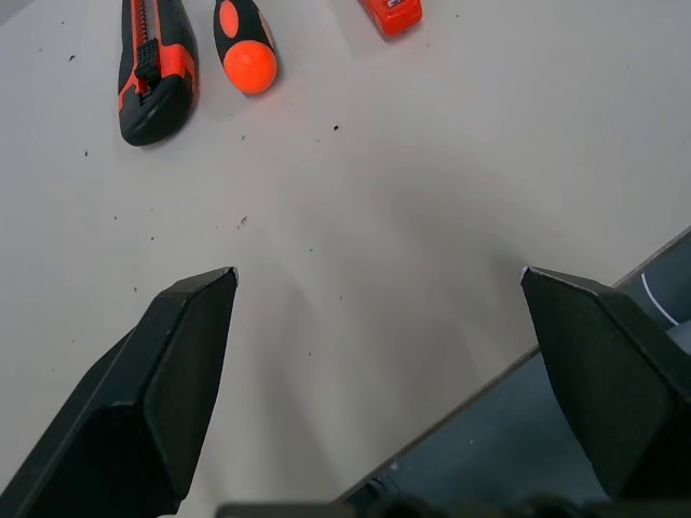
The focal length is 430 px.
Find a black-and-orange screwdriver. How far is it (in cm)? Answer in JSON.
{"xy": [245, 48], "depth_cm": 17.0}
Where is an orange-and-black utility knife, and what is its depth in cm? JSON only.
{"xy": [157, 78], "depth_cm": 18.7}
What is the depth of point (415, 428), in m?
0.112
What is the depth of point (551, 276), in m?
0.092
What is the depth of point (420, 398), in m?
0.111
